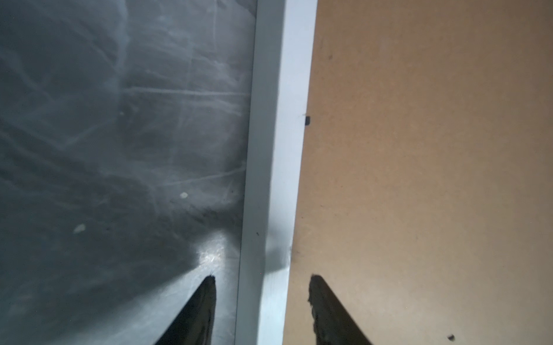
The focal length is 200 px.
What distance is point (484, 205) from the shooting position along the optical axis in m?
0.182

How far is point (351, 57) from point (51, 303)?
0.167 metres

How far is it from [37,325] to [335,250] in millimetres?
137

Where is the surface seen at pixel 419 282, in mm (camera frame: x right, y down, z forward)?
(111, 81, 159)

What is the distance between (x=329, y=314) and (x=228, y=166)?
0.250 feet

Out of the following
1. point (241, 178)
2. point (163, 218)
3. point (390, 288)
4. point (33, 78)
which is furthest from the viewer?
point (390, 288)

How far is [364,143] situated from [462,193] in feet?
0.361

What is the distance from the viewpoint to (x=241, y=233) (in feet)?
0.372

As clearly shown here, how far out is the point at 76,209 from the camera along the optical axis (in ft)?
0.229

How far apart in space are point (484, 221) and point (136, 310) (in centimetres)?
26.9

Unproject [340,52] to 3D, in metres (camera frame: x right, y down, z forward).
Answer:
(0.033, -0.058, 0.105)

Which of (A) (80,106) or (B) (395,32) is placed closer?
(A) (80,106)

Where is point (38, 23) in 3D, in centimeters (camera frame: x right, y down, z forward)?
(-7.6, -4.5, 5.9)

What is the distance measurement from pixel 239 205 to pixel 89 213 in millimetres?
65

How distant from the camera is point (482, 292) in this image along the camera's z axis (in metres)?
0.201

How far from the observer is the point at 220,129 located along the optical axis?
0.098 meters

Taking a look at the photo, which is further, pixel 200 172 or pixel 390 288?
pixel 390 288

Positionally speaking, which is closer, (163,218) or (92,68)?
(92,68)

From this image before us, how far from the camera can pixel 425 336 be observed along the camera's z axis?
176 millimetres

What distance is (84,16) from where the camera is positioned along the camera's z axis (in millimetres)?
65

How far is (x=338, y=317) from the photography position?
2.83 inches

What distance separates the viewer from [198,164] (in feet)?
0.309

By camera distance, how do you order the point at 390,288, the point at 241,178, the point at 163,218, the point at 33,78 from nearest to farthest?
the point at 33,78, the point at 163,218, the point at 241,178, the point at 390,288
